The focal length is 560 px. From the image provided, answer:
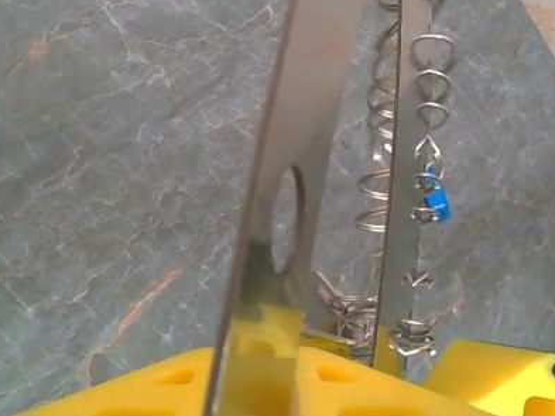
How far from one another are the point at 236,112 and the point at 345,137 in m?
0.097

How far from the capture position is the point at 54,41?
0.352m

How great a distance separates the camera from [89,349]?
309 millimetres

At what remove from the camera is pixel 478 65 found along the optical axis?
57.0cm

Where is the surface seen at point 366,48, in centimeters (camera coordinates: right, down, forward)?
(8.0, -14.4, 49.7)

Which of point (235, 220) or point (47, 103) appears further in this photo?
point (235, 220)

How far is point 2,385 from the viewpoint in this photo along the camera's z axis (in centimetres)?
28.2

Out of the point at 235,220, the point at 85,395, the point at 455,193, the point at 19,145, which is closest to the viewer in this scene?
the point at 85,395

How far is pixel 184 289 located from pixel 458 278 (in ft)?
0.765

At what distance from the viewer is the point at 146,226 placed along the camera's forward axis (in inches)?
13.61

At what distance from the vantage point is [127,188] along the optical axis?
34.7 centimetres

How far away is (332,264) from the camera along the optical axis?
40.5 cm

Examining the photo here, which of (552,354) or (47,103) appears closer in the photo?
(552,354)

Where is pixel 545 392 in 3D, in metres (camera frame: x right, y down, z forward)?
(0.064, 0.044, 0.139)

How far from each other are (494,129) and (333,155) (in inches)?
8.01

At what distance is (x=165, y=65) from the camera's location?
388 mm

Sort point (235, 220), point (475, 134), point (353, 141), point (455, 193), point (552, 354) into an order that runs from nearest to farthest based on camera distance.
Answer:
point (552, 354) < point (235, 220) < point (353, 141) < point (455, 193) < point (475, 134)

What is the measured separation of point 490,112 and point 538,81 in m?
0.107

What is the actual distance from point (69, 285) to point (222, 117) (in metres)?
0.159

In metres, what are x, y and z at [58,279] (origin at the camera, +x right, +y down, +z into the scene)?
(-0.124, 0.041, 0.311)

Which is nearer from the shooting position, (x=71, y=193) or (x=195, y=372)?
(x=195, y=372)

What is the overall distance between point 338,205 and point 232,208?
0.089 metres

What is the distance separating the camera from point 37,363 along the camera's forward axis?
0.294 meters
